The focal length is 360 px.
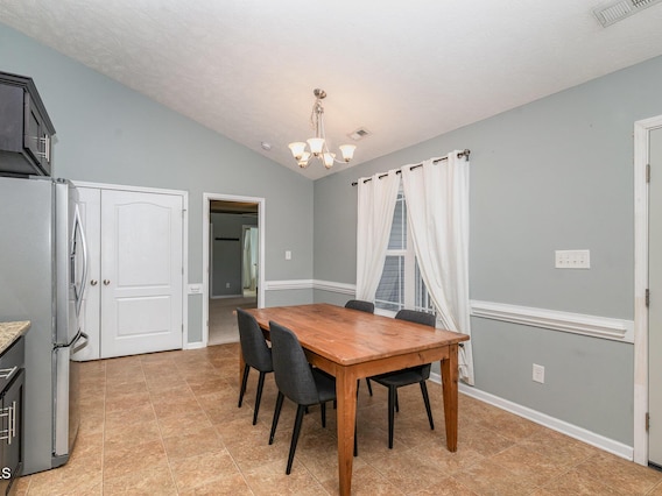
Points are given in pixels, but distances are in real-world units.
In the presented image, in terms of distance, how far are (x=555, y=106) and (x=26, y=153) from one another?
3.45 metres

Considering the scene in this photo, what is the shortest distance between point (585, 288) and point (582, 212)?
523 millimetres

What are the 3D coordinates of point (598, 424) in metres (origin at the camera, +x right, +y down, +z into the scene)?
(1.78, 1.18, 2.34)

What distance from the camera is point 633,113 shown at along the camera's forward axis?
7.19 ft

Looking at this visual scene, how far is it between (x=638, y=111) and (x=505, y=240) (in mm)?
1192

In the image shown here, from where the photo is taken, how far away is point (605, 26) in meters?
1.98

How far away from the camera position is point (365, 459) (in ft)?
7.40

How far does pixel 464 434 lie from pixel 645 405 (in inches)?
43.6

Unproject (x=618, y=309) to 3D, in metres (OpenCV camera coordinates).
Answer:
(1.85, 0.39, 2.25)

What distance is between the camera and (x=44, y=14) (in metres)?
3.44

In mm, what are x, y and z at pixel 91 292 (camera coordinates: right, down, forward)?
(-2809, 528, 4366)

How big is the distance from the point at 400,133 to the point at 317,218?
2293mm

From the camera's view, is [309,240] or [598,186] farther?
[309,240]

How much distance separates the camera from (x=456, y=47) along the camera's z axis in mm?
2454

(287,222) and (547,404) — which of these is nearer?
(547,404)

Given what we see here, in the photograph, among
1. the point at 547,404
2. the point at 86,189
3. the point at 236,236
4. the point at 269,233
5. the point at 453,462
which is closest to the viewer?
the point at 453,462

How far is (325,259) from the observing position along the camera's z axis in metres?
5.47

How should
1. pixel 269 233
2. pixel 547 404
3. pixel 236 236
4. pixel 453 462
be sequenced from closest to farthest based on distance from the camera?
pixel 453 462, pixel 547 404, pixel 269 233, pixel 236 236

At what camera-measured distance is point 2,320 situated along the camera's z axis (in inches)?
82.7

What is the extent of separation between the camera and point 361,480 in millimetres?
2039

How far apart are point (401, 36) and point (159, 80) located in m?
2.92

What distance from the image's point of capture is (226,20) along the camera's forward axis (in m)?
2.81
